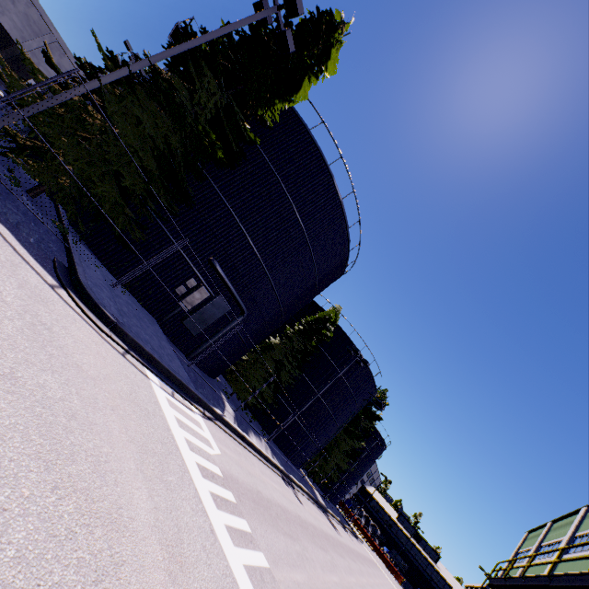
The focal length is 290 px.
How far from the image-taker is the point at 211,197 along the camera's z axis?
1414 centimetres

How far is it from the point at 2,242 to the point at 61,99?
4.85 meters

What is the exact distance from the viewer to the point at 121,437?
4.32 metres

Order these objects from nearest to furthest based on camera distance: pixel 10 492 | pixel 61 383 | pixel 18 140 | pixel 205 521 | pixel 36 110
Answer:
pixel 10 492 < pixel 61 383 < pixel 205 521 < pixel 36 110 < pixel 18 140

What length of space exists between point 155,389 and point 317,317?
57.6 ft

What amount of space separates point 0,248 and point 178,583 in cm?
592

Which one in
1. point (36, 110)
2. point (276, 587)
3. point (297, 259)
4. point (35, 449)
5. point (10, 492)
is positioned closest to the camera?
point (10, 492)

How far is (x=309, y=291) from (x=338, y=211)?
5.66m

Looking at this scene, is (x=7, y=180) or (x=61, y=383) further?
(x=7, y=180)

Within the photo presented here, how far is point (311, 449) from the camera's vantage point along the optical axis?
1214 inches

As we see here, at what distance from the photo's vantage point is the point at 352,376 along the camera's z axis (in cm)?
3089

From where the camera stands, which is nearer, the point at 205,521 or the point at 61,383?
the point at 61,383

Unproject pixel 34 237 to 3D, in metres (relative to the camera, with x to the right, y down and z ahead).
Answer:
(-6.23, -1.36, 7.06)

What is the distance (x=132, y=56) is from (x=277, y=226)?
65.9 ft

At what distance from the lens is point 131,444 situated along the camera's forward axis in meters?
4.43

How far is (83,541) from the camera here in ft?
8.42

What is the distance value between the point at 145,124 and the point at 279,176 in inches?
289

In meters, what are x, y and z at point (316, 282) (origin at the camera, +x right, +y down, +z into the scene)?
(1.46, -0.84, 19.89)

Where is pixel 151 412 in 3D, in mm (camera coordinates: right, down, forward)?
(-2946, 2434, 6062)

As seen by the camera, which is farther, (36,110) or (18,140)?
(18,140)

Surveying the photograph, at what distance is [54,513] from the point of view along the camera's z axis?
2508 millimetres

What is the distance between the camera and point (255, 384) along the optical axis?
69.7ft

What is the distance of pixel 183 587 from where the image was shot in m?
3.28
